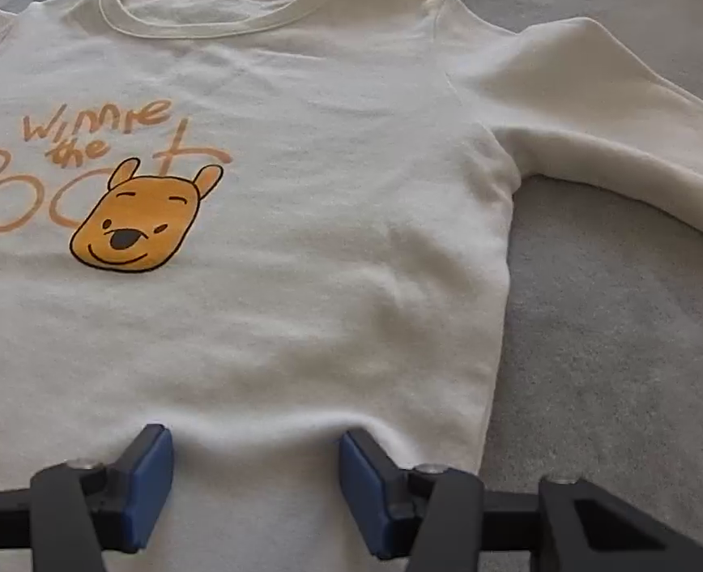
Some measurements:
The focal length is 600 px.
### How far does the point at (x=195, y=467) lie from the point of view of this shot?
15.5 centimeters or so.

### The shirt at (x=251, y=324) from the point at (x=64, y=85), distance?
19.0 centimeters or so.

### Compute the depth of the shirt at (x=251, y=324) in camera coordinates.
The shirt at (x=251, y=324) sits about 18.4 centimeters away.

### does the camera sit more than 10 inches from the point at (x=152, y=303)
no

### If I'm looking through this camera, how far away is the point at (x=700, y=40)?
The point at (x=700, y=40) sits about 30.2 centimeters away.

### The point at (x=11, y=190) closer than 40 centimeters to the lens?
yes

